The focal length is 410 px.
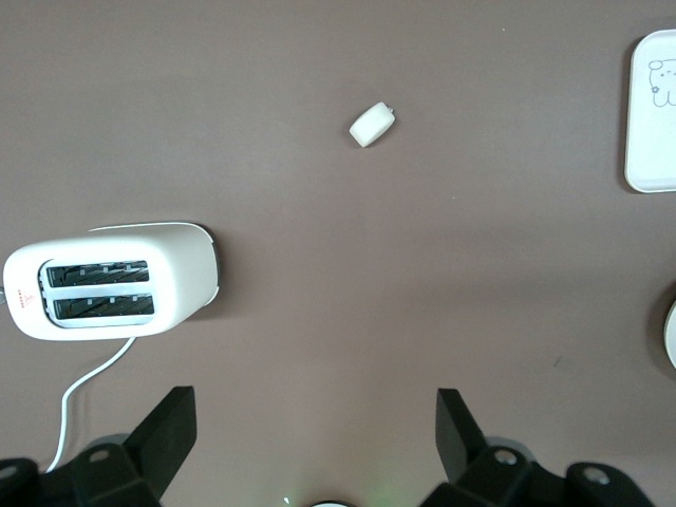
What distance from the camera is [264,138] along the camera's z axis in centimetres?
61.5

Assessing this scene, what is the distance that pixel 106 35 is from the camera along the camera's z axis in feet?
1.956

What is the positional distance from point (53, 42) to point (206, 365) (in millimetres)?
544

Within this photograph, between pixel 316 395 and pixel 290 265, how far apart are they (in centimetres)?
22.5

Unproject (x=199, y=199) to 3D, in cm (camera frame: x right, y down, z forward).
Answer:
(-22.1, -9.2, 63.4)

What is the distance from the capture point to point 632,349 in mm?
650

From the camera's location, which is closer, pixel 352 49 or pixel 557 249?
pixel 352 49

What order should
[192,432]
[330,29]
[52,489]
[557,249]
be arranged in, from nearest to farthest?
[52,489] → [192,432] → [330,29] → [557,249]

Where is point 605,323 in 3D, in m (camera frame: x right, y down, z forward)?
(0.420, 0.104, 0.645)

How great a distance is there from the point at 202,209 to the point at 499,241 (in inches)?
18.20

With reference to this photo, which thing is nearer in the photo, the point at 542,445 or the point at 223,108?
the point at 223,108

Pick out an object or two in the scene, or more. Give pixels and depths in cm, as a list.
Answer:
- power adapter [372,124]: 57.1 cm
- toaster [106,289]: 53.1 cm

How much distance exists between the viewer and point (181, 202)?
63.6 centimetres

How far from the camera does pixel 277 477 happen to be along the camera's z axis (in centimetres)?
71.5

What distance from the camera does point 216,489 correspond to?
2.376 feet

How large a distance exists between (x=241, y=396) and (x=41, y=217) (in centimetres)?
43.4

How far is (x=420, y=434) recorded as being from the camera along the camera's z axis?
690 mm

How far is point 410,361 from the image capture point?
668mm
